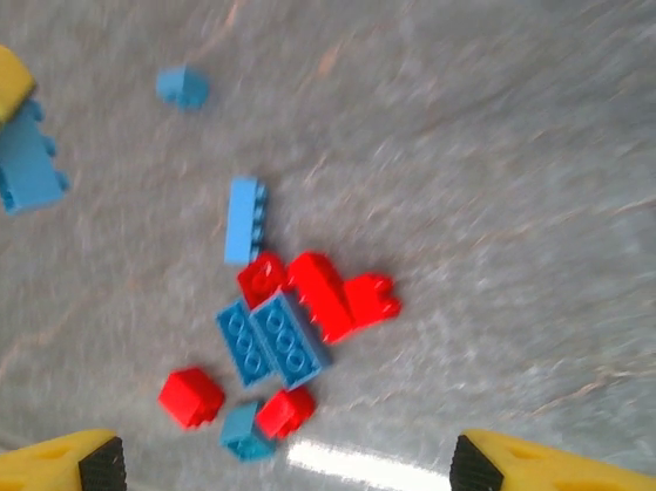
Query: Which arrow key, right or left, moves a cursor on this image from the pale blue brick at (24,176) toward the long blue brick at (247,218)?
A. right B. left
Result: A
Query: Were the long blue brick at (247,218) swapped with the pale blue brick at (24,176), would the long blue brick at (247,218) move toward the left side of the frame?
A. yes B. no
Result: A
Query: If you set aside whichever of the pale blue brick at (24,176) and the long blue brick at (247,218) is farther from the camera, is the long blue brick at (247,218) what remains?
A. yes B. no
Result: B
